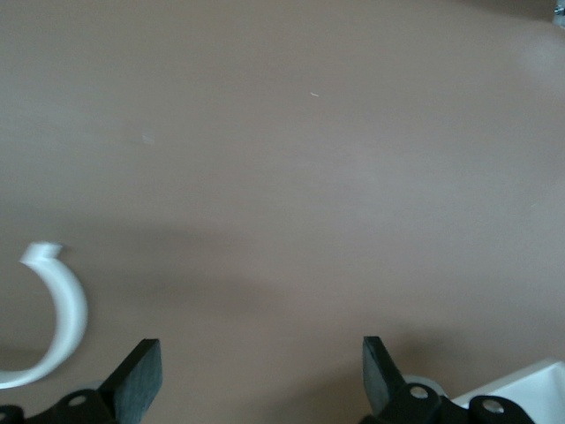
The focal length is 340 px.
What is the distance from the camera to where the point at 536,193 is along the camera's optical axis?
0.445 metres

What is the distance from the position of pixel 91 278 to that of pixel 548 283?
0.589 meters

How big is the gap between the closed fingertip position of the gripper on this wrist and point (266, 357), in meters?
0.293

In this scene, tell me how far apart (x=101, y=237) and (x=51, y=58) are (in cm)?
21.3

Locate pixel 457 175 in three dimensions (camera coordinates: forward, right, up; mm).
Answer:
(436, 221, 52)

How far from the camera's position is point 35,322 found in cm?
40.8

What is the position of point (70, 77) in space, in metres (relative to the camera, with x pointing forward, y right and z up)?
(0.394, -0.250, 0.161)

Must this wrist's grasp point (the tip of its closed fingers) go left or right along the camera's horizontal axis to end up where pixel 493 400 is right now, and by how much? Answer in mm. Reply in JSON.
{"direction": "right", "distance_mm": 69}

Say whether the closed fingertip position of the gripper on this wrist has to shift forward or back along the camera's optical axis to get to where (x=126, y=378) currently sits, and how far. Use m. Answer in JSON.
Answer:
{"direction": "back", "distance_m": 0.046}

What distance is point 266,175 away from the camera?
0.418m

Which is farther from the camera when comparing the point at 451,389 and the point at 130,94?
the point at 451,389

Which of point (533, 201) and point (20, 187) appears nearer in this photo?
point (20, 187)

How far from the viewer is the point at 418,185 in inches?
17.04

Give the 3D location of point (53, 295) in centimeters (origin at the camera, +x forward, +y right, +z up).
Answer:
(40.8, -27.9, -9.6)

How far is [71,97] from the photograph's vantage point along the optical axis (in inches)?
15.58

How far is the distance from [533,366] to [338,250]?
0.284 m

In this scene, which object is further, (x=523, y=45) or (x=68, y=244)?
(x=523, y=45)

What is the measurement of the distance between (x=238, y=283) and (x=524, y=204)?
1.265 feet

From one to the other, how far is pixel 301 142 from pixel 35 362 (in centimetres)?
41.9

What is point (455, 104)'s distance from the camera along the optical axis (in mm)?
430

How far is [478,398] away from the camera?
100 mm

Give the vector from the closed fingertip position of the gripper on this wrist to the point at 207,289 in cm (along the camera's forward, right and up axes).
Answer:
(25.7, -8.6, -2.8)

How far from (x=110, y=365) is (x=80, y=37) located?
39.2cm

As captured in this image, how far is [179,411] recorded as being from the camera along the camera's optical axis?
428 mm

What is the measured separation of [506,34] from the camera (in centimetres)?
42.9
